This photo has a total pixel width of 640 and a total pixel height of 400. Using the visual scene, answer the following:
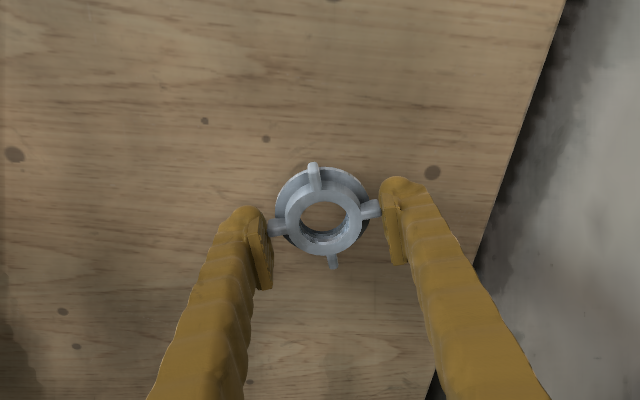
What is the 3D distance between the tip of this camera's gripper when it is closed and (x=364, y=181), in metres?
0.055

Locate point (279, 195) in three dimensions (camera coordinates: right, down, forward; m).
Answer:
(-0.024, -0.003, 0.230)

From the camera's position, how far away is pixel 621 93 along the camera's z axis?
233mm

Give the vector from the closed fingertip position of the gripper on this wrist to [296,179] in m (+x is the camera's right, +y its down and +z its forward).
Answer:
(-0.017, -0.027, -0.008)

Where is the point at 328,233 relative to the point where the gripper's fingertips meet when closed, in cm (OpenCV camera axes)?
(0.2, 0.5, 1.1)

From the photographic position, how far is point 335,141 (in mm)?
256

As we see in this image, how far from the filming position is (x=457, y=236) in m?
0.297

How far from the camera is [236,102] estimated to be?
0.791 feet

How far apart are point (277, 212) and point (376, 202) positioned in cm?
5.9

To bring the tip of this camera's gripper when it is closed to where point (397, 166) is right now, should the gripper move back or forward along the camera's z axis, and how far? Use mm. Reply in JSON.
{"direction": "forward", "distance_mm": 34}

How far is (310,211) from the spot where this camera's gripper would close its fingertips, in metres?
0.049

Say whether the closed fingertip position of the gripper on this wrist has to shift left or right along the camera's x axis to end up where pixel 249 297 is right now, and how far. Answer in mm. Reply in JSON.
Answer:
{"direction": "left", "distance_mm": 34}

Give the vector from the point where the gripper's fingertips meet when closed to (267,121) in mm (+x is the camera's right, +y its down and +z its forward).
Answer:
(-36, -65, 14)

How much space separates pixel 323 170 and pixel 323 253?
0.165 feet

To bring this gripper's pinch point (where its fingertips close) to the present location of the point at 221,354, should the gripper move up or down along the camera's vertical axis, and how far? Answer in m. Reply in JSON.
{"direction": "down", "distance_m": 0.028}

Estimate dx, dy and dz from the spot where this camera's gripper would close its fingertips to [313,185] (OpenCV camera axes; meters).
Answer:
(-0.007, -0.023, -0.018)

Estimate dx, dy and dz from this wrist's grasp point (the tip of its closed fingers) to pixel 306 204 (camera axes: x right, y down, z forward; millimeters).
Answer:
(-11, -13, -13)

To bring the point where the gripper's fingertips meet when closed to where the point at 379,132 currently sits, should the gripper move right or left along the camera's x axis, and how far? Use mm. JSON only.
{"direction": "right", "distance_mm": 35}

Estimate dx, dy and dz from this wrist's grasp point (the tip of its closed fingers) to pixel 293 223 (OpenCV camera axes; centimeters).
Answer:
(-1.8, -0.2, -0.8)

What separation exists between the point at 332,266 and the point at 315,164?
0.065 meters
